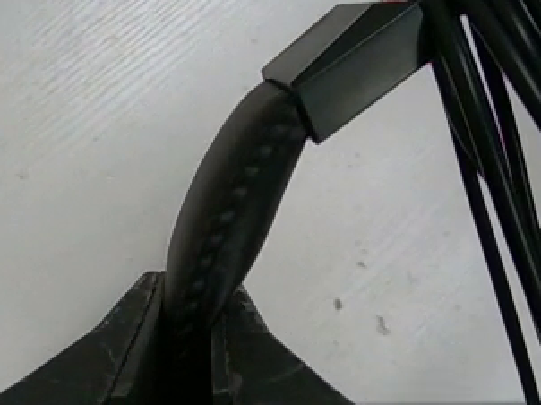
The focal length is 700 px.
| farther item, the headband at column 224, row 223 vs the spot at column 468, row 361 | the spot at column 468, row 361 |
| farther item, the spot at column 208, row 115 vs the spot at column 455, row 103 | the spot at column 208, row 115 |
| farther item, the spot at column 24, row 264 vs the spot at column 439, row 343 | the spot at column 439, row 343 |
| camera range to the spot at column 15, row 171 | 32.1 centimetres |
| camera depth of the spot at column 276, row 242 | 35.4 centimetres |
